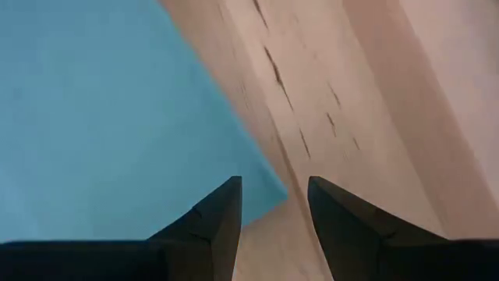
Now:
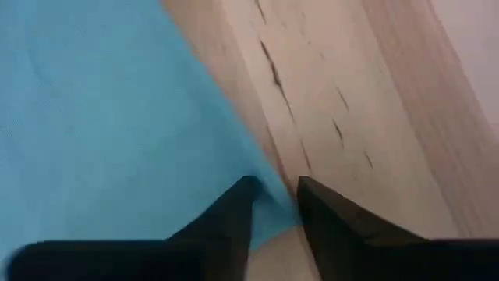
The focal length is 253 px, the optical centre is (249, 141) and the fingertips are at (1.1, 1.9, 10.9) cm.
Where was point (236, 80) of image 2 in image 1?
[245, 78]
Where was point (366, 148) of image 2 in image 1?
[355, 136]
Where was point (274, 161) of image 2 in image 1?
[279, 149]
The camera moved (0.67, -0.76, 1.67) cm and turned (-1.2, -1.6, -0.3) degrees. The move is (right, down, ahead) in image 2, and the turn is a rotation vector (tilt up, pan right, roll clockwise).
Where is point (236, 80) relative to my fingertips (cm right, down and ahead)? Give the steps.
Same point in image 1: (245, 78)
Lens distortion: small
Corrected for the turn = (245, 78) rotated by (1.2, 1.6, 0.3) degrees = (252, 72)
Shift in x = 252 − 236 = 16 px
Pixels from centre = 252 − 249 = 3 px
Depth = (focal length × move right − pixels from centre × move ahead) / shift = (253 × 0.67 − 3 × 1.67) / 16 = (169.51 − 5.01) / 16 = 164.5 / 16 = 10.3 cm
Right of the camera = (x − centre x) × depth / focal length = (236 − 249) × 10.3 / 253 = -0.5 cm
Down from the camera = (y − centre y) × depth / focal length = (80 − 141) × 10.3 / 253 = -2.5 cm
Offset = (right, down, depth) − fingertips = (-0.5, -2.5, 10.3) − (1.1, 1.9, 10.9) = (-1.6, -4.4, -0.6) cm
If I closed now, would that point be between the fingertips? no
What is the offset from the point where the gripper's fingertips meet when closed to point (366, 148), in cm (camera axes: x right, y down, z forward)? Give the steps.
Same point in image 1: (355, 136)
Lens distortion: small
Corrected for the turn = (355, 136) rotated by (1.2, 1.6, 0.3) degrees = (364, 131)
Shift in y = 131 − 148 = -17 px
Pixels from centre = 131 − 141 = -10 px
Depth = (focal length × move down − pixels from centre × move ahead) / shift = (253 × (-0.76) − (-10) × 1.67) / (-17) = (-192.28 − (-16.7)) / (-17) = -175.58 / (-17) = 10.3 cm
Right of the camera = (x − centre x) × depth / focal length = (366 − 249) × 10.3 / 253 = 4.8 cm
Down from the camera = (y − centre y) × depth / focal length = (148 − 141) × 10.3 / 253 = 0.3 cm
Offset = (right, down, depth) − fingertips = (4.8, 0.3, 10.3) − (1.1, 1.9, 10.9) = (3.7, -1.6, -0.6) cm
If I closed now, would that point be between the fingertips? maybe
